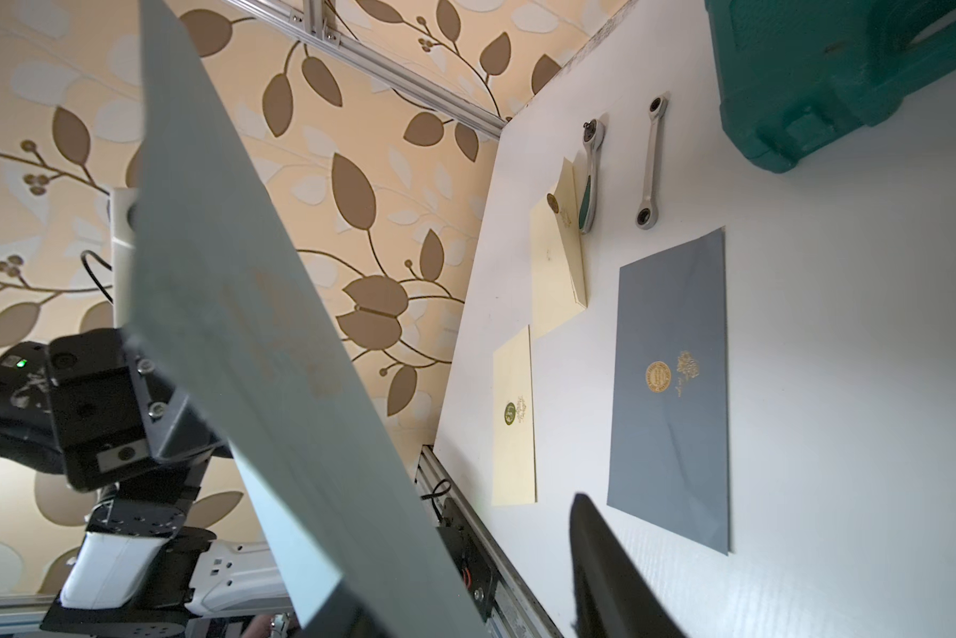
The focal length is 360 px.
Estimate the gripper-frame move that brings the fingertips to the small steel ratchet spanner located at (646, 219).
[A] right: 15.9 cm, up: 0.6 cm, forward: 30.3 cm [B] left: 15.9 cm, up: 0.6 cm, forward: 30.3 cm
[A]
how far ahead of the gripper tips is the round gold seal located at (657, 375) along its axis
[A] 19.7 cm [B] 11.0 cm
[A]
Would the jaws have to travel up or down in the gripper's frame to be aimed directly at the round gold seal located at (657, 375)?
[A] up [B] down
[B]
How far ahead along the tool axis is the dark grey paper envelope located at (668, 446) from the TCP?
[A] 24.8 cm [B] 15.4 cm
[B]
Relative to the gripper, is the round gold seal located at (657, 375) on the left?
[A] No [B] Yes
[A]
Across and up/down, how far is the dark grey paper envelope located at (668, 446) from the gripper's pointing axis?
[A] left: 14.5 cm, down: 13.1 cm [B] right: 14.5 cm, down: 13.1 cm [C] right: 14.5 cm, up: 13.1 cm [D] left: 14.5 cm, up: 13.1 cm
[B]
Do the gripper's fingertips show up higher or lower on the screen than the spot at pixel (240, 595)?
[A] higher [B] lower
[A]
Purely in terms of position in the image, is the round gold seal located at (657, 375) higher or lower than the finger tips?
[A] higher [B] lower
[A]
